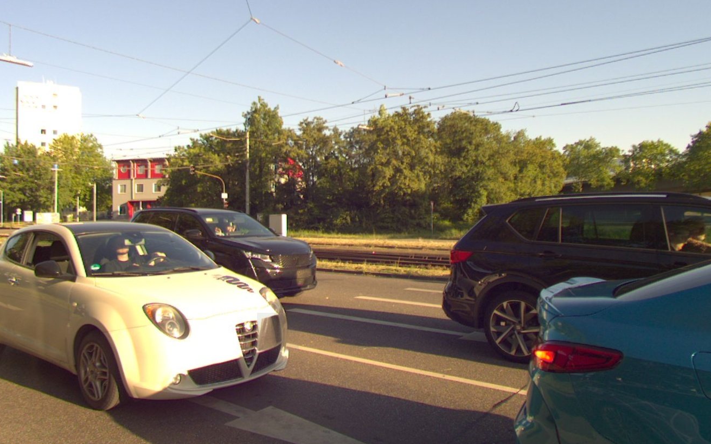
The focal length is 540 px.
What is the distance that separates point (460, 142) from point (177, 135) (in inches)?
1222

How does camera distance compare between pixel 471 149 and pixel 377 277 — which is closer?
pixel 377 277

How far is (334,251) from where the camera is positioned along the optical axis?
2550 centimetres

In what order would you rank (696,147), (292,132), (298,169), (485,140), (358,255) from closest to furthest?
(358,255), (485,140), (292,132), (298,169), (696,147)

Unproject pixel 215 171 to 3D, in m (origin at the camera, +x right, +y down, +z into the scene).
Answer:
(-16.04, -5.65, 60.96)

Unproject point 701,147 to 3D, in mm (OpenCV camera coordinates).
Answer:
(46315, -9822, 76612)

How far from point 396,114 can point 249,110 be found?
2108 centimetres

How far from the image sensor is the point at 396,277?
13.5 metres

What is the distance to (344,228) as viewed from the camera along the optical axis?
50.5 metres

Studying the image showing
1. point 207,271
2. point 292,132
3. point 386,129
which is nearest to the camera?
point 207,271

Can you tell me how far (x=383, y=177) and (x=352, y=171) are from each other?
50.2 feet

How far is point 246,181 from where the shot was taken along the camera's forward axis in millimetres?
60501

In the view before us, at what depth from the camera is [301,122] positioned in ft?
186

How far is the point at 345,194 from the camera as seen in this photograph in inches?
2076

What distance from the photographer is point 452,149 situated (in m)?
48.1

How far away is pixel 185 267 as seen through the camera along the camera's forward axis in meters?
4.86

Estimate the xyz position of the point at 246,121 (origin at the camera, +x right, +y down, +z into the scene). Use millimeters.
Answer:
(-12704, -11453, 62021)

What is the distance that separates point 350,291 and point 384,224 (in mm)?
37845

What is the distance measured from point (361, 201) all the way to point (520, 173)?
20360 mm

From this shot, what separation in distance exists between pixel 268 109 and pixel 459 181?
2491cm

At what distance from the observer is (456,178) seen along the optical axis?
50.1 m

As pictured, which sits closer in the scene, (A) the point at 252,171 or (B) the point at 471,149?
(B) the point at 471,149

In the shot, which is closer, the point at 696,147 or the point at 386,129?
the point at 386,129
